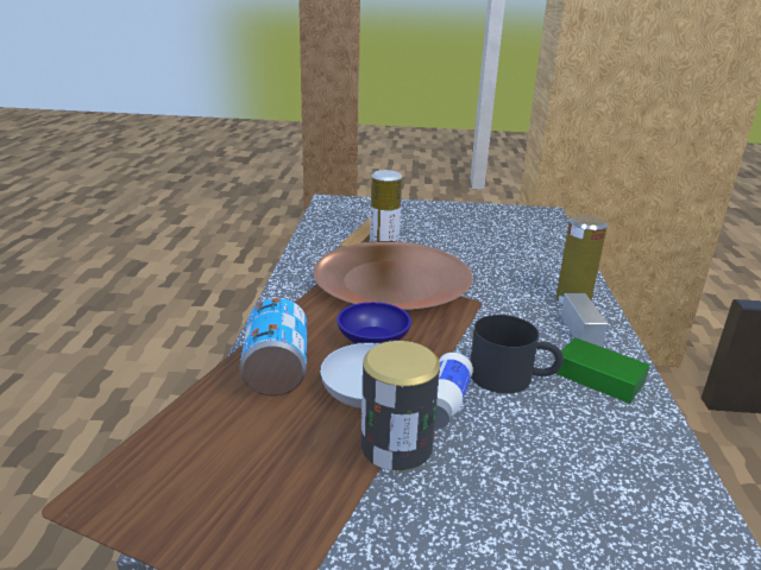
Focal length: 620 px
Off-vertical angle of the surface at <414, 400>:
0 degrees
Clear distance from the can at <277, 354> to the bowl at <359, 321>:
41 millimeters
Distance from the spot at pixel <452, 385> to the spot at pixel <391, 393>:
131 millimeters
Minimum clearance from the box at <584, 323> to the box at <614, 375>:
26 millimeters
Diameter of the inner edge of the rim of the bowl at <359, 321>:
92 millimeters
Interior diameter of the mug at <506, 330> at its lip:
75 millimeters
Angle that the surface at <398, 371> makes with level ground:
0 degrees
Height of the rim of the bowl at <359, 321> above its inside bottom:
26 millimeters
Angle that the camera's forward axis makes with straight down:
64 degrees
